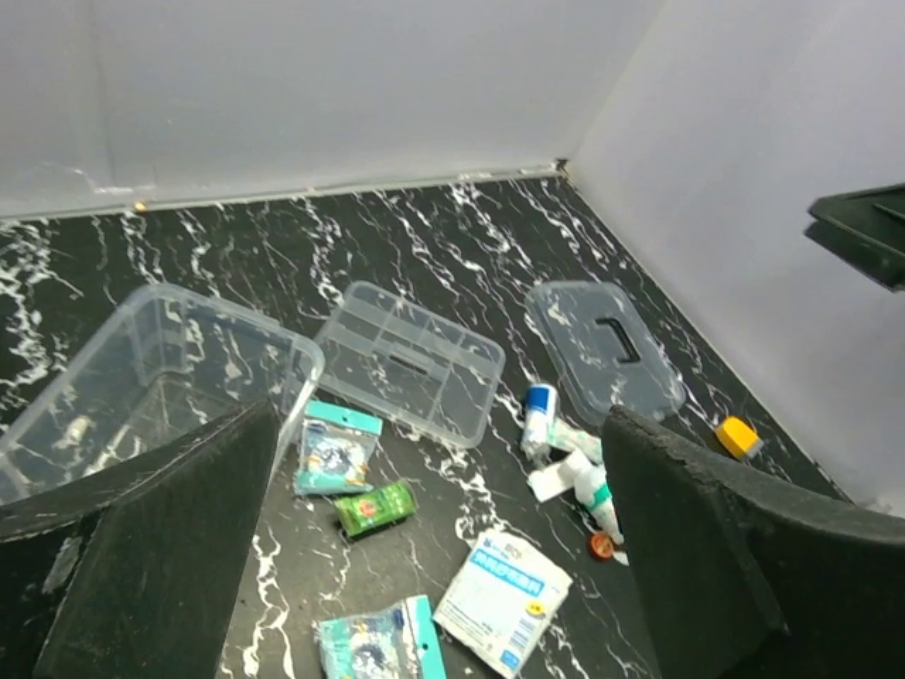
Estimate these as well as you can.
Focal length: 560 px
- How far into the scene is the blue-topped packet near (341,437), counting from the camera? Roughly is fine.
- Somewhere near 0.55 m.
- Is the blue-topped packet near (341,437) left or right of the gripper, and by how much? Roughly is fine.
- Just about 0.10 m to the left.
